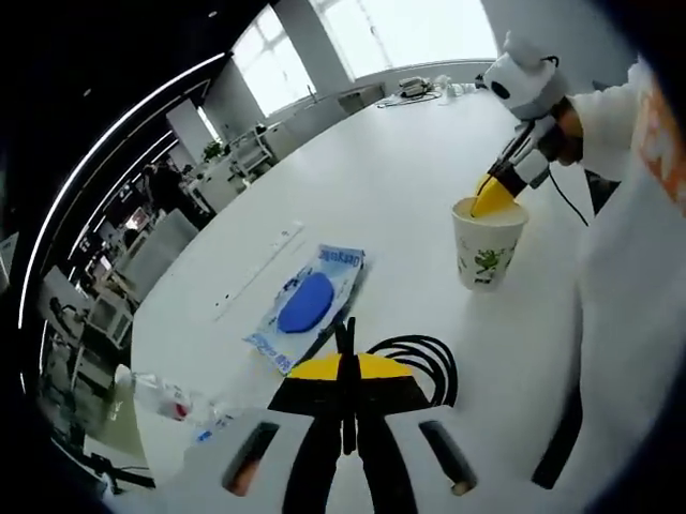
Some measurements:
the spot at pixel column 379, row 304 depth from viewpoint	29.6 cm
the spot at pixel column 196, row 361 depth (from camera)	34.1 cm
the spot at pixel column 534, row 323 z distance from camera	18.8 cm
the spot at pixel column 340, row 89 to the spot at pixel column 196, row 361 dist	306.6 cm
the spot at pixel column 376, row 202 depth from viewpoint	45.6 cm
